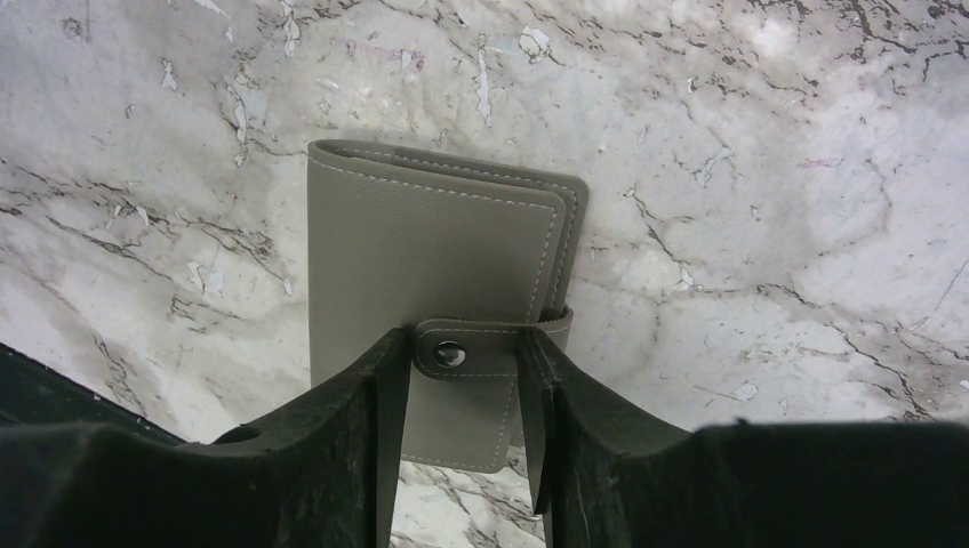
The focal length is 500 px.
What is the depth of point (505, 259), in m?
0.142
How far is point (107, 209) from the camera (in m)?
0.171
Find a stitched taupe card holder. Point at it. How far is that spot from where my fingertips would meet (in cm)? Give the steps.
Where the fingertips would meet: at (465, 338), depth ≈ 14.9 cm
Stitched taupe card holder: at (446, 231), depth ≈ 13.9 cm
Forward = object depth - fingertip depth = 13.9 - 14.9 = -1.0 cm
Right of the fingertips ≈ -0.5 cm
Down from the fingertips ≈ -3.1 cm
Straight-line distance = sqrt(forward^2 + right^2 + down^2) = sqrt((-1.0)^2 + (-0.5)^2 + (-3.1)^2) = 3.3 cm
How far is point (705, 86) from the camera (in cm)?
12.8
